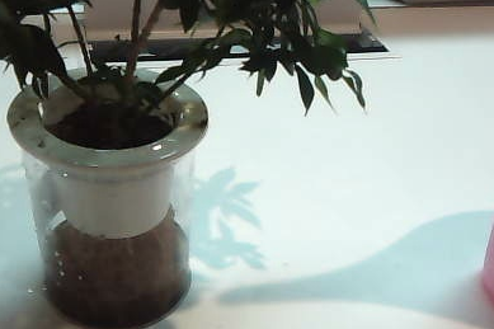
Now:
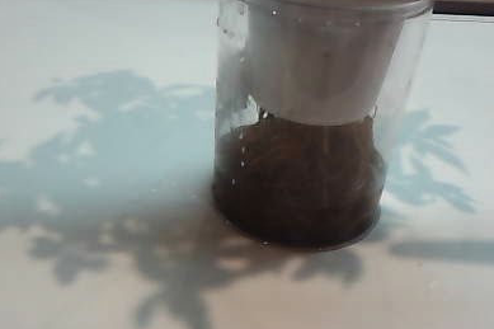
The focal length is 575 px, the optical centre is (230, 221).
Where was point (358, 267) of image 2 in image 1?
out of view
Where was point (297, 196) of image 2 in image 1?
[115, 289]
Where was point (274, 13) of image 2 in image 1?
[65, 175]
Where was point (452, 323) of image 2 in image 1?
out of view
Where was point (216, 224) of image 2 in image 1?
[51, 315]
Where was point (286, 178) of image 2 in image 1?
[103, 277]
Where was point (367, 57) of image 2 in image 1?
[147, 191]
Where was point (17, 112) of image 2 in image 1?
out of view
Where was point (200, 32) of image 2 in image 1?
hidden
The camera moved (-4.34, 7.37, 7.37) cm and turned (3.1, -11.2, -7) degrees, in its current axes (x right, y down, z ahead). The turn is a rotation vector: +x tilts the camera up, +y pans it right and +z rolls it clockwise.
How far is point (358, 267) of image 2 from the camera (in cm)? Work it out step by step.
Match in image 1: out of view, so can't triangulate
Depth ≈ 31.1 cm
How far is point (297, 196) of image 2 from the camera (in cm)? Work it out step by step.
Match in image 1: (115, 289)
Lens distortion: small
Without the rotation = (115, 289) rotated by (-3.1, 11.2, 7) degrees = (219, 311)
Disparity in y = 311 − 196 = 115 px
Pixels from centre = 311 − 221 = 90 px
Depth = (focal length × move down − pixels from centre × move ahead) / disparity = (575 × 7.37 − 90 × 7.37) / 115 = (4237.75 − 663.3) / 115 = 3574.45 / 115 = 31.1 cm
